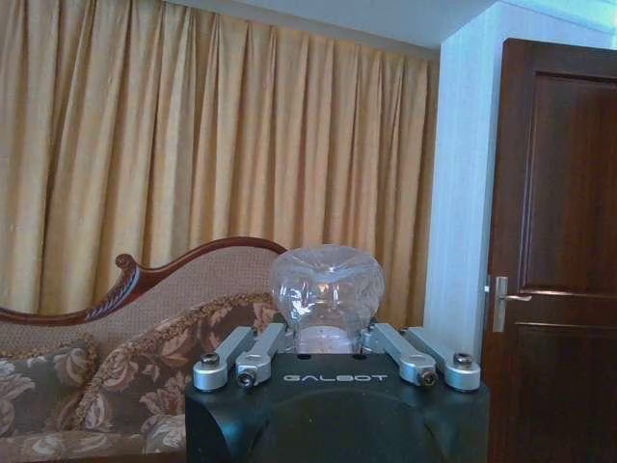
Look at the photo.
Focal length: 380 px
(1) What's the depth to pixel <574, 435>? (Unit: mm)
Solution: Approx. 1609 millimetres
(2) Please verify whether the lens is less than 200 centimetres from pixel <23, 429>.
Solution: Yes
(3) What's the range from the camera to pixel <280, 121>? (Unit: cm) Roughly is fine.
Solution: Approx. 230 centimetres
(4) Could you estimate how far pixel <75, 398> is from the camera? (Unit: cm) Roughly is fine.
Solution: Approx. 128 centimetres
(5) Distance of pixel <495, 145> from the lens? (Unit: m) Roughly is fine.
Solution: Approx. 1.65 metres
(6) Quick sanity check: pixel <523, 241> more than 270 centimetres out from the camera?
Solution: No
